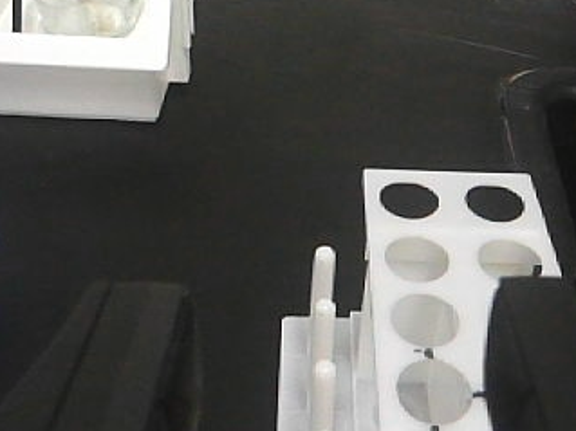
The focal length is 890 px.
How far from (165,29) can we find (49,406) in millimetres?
413

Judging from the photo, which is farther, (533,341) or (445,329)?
(445,329)

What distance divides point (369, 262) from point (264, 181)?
18.5 centimetres

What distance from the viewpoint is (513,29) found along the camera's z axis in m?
0.627

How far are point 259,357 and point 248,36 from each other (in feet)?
0.907

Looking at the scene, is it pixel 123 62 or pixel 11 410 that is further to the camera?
pixel 123 62

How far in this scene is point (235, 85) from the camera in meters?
0.570

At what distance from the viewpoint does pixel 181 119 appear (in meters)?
0.542

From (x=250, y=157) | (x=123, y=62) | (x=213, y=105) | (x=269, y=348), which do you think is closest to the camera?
(x=269, y=348)

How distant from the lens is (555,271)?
1.062 feet

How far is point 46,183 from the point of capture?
49.7 centimetres

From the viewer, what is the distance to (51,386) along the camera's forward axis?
0.095m

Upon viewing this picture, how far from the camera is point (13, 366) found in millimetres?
409

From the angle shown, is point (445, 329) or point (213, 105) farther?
point (213, 105)

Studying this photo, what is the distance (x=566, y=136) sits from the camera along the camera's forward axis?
1.863ft

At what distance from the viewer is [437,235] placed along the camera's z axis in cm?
33.3

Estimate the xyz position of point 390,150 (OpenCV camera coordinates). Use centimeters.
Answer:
(6.1, -3.8, 52.4)

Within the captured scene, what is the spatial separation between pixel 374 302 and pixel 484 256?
0.160 feet

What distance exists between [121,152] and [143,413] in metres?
0.439

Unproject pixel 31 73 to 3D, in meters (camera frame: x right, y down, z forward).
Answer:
(-0.145, -0.081, 0.510)

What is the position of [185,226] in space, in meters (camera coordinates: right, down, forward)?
(-0.054, 0.005, 0.475)

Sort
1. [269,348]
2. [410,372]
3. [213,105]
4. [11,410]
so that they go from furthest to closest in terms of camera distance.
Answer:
1. [213,105]
2. [269,348]
3. [410,372]
4. [11,410]

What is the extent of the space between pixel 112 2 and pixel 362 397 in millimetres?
357
